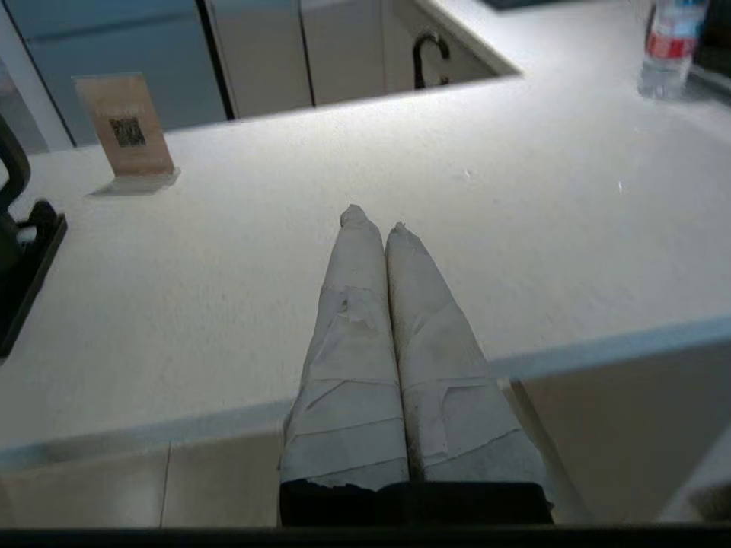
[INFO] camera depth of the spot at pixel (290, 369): 467 mm
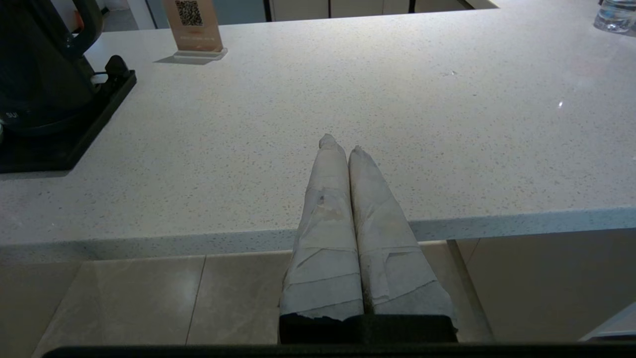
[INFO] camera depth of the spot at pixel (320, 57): 613 mm
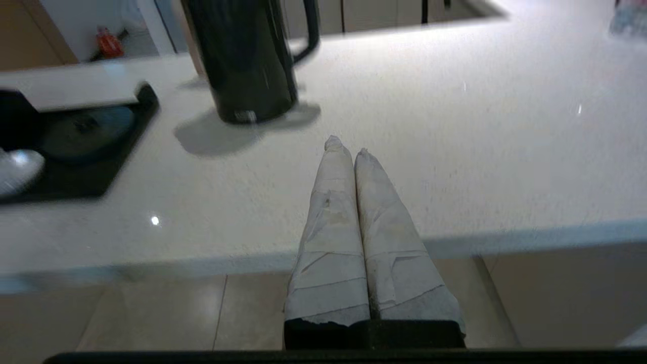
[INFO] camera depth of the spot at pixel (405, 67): 638 mm
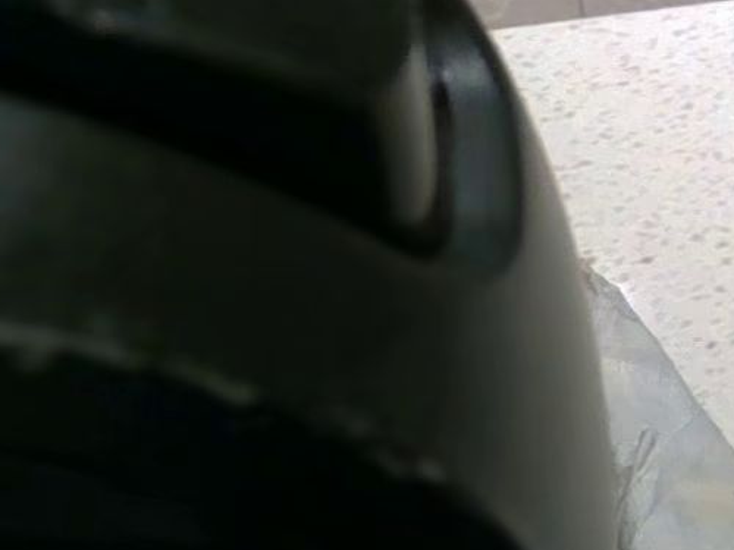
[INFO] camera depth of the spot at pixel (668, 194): 338 mm
